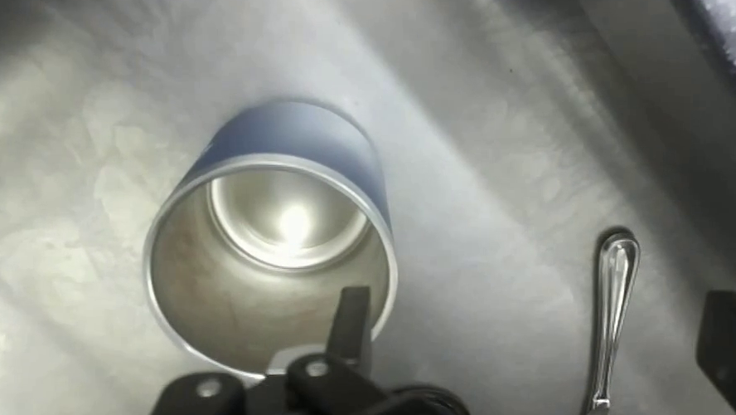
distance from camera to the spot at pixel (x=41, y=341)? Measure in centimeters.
33.5 cm
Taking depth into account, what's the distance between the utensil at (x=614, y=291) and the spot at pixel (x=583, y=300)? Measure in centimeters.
1.7 cm
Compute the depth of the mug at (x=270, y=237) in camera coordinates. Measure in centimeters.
31.5 cm
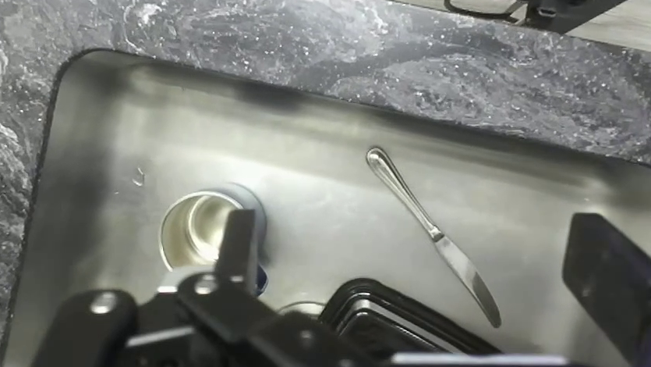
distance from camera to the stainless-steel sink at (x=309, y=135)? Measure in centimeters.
60.5 cm
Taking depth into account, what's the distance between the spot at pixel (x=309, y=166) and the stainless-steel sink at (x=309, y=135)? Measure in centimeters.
3.3 cm
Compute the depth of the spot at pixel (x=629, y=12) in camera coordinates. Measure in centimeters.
120.1 cm
